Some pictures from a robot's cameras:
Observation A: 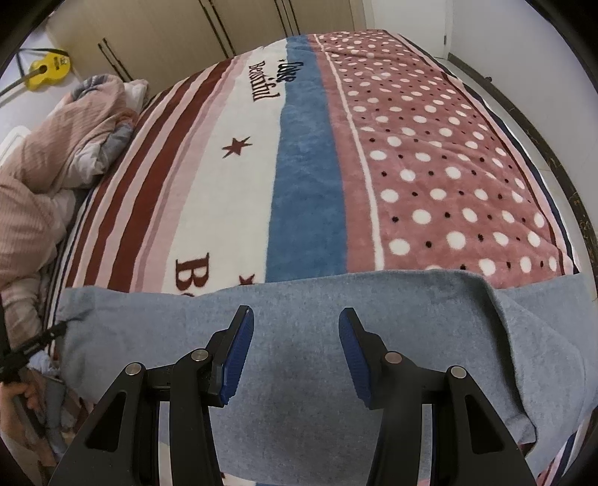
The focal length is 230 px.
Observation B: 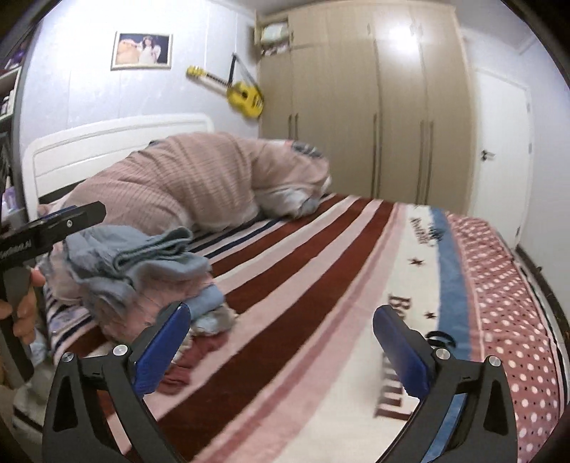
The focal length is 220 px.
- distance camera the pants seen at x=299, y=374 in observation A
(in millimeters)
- 167 millimeters
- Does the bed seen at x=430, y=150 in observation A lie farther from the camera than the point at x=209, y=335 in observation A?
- Yep
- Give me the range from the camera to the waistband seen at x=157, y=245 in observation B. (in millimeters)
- 246 millimeters
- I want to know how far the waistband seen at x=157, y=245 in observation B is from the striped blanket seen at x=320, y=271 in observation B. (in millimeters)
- 395 millimeters
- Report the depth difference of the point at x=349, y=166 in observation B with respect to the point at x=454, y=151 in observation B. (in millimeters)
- 581 millimeters
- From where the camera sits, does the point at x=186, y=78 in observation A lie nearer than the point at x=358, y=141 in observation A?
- Nope
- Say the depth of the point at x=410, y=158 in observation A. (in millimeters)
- 239 millimeters
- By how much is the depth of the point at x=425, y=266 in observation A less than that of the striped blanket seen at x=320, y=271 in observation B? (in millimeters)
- 354 millimeters
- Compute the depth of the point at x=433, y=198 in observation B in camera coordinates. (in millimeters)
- 1541 millimeters
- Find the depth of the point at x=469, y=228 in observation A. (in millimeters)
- 182 millimeters
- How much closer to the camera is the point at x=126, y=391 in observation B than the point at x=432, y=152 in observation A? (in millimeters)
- 189 millimeters
